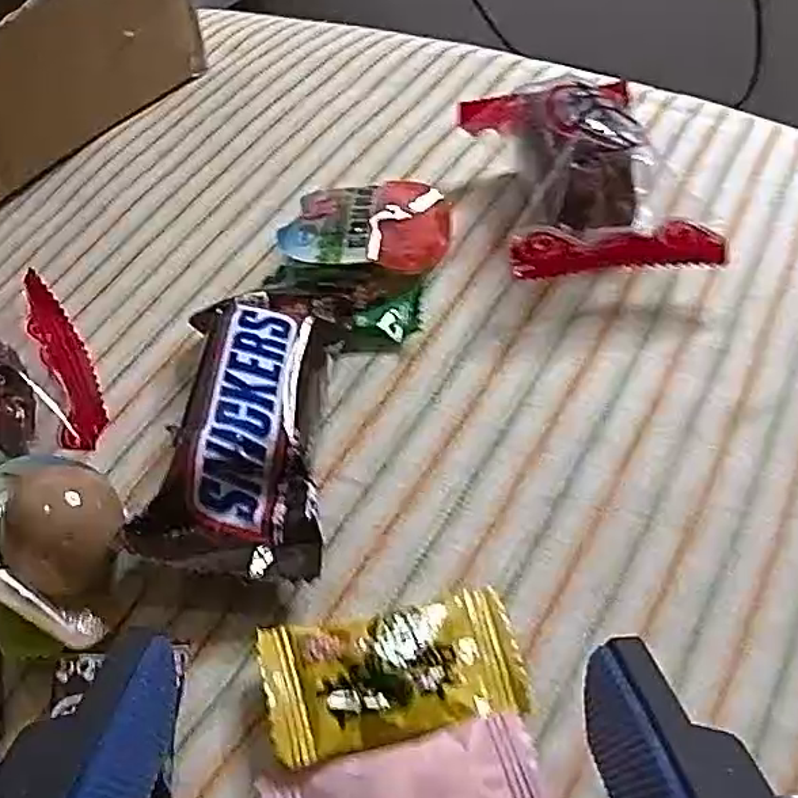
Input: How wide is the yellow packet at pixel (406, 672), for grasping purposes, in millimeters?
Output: Roughly 23 millimeters.
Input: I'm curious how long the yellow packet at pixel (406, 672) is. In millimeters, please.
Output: Roughly 47 millimeters.
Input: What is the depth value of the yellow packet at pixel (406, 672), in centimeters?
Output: Roughly 15 centimeters.
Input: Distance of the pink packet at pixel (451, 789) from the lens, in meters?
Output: Roughly 0.13 meters.
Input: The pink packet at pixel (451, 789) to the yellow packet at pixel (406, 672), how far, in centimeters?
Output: Roughly 2 centimeters.
